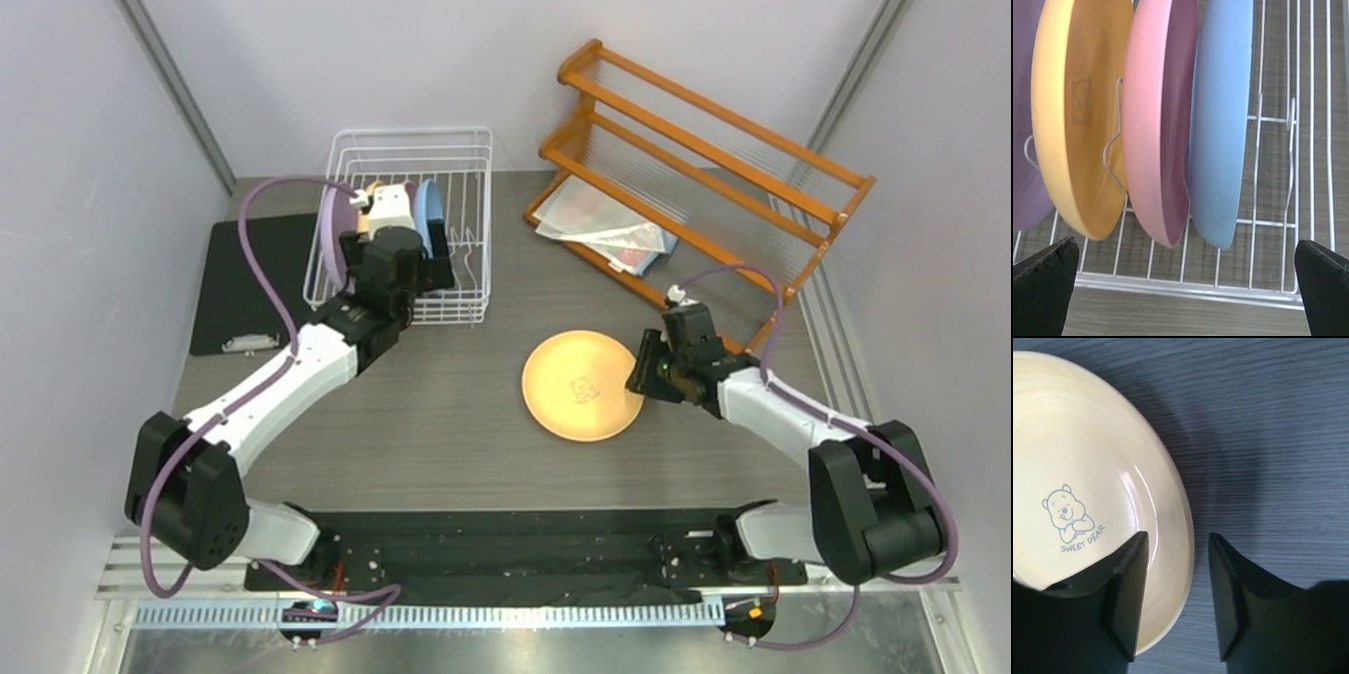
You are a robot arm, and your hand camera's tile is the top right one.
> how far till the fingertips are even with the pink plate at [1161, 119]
Approx. 7.1 centimetres
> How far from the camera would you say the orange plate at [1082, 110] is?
Approx. 27.4 centimetres
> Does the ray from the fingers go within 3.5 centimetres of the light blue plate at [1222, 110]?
Yes
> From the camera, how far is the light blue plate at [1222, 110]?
Approx. 18.3 centimetres
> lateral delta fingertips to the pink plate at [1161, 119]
Left 1.5 centimetres
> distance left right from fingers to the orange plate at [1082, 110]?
Left 8.3 centimetres
